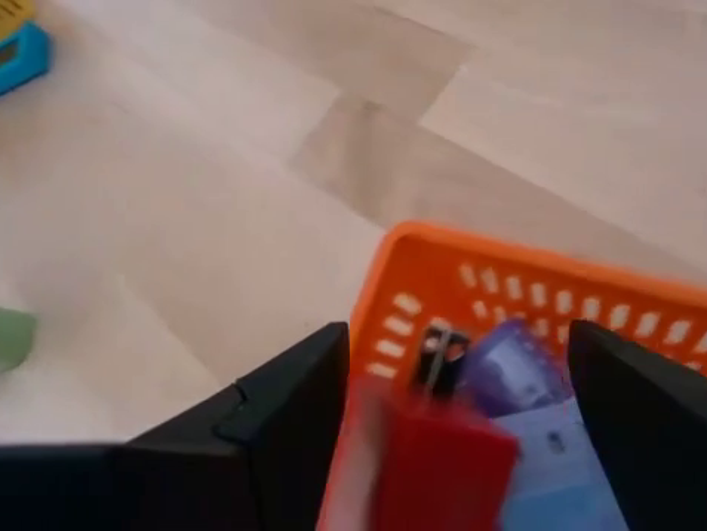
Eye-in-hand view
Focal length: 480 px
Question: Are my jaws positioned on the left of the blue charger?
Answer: no

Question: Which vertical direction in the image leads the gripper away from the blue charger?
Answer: down

